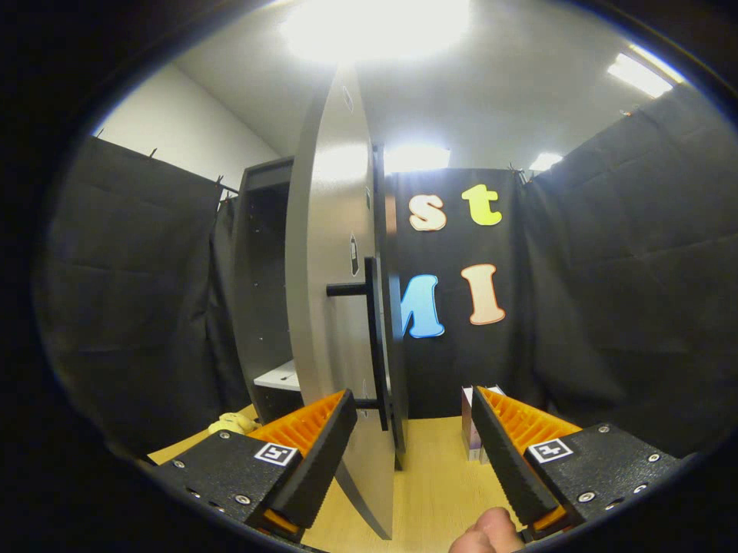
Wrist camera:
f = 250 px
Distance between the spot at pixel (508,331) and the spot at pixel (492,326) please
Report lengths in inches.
Around 3.1 in
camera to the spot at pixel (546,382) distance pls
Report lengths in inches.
Around 30.0 in
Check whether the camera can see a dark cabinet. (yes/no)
Yes
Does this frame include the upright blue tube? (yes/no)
No
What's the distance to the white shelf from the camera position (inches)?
Around 23.2 in
